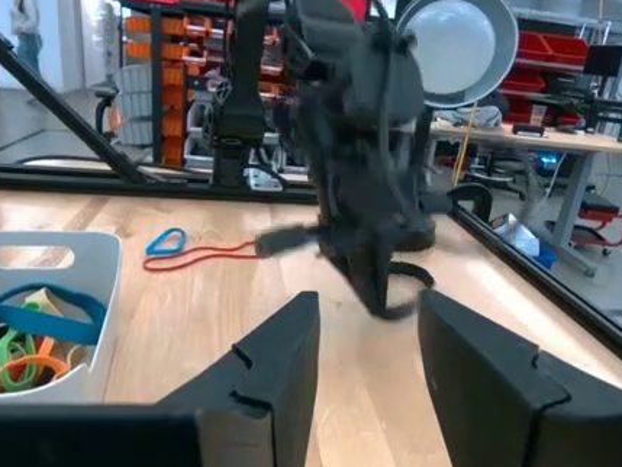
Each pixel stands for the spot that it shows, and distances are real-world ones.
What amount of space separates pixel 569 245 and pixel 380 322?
9.585 ft

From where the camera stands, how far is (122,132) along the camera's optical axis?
2667 mm

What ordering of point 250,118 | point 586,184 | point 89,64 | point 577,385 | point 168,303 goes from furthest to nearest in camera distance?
point 89,64 → point 586,184 → point 250,118 → point 168,303 → point 577,385

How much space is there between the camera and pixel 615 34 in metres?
4.500

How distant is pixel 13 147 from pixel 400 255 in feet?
11.649

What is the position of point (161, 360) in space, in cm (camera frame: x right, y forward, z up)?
(-11.5, 36.8, -9.8)

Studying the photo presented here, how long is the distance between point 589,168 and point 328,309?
2724mm

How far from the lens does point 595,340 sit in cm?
45.5

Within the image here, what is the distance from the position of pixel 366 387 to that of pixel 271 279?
18.5 centimetres

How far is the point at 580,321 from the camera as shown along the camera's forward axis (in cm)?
48.0

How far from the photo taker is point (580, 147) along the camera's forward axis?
2.313 metres

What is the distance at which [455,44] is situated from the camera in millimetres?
463

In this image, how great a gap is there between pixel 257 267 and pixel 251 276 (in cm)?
2.3

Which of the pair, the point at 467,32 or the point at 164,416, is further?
the point at 467,32

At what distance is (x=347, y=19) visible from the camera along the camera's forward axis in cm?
42.9

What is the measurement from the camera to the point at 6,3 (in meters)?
4.551

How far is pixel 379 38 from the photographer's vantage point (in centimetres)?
34.7

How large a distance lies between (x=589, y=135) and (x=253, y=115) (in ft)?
8.617

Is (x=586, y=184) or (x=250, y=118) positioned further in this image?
(x=586, y=184)

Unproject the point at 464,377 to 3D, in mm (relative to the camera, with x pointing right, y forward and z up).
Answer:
(26, 80, -24)

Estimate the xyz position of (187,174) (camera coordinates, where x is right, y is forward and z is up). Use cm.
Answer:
(-20.2, 78.0, 9.7)

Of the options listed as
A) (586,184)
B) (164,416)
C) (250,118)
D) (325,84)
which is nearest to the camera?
(164,416)

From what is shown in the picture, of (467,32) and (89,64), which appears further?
(89,64)
